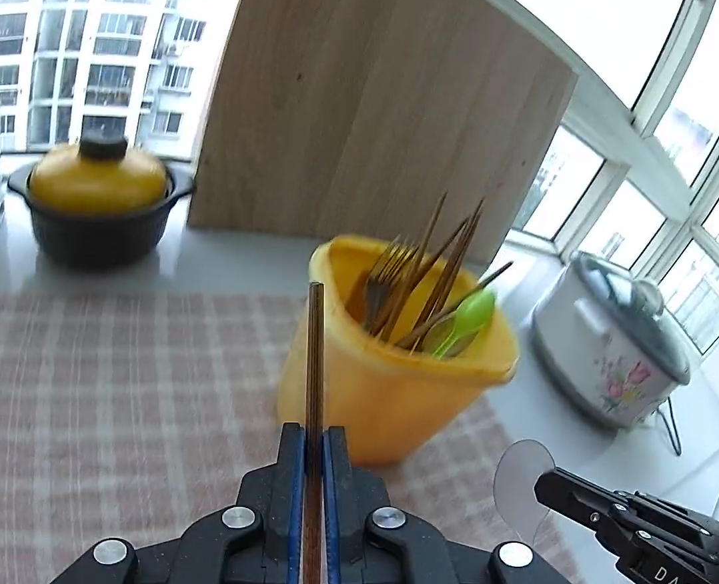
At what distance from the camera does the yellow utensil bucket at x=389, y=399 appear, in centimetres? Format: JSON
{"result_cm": 23.8}
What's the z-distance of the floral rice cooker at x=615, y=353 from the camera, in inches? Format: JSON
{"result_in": 17.9}
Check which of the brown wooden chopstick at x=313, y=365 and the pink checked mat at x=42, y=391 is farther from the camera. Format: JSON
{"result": "pink checked mat"}
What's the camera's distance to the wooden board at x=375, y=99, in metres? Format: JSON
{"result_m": 0.477}
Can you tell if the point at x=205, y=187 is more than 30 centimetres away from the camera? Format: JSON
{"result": true}
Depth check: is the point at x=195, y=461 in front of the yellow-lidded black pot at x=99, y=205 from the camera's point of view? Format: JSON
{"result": true}
